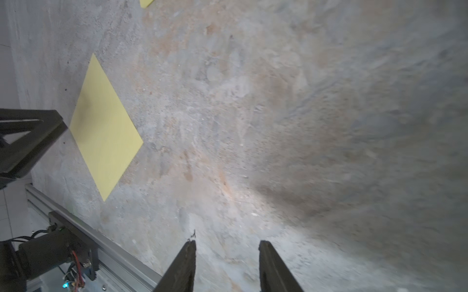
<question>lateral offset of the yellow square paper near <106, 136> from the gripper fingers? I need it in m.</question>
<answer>Left: 0.175 metres</answer>
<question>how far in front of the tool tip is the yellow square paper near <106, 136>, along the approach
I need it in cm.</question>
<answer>15.8 centimetres</answer>
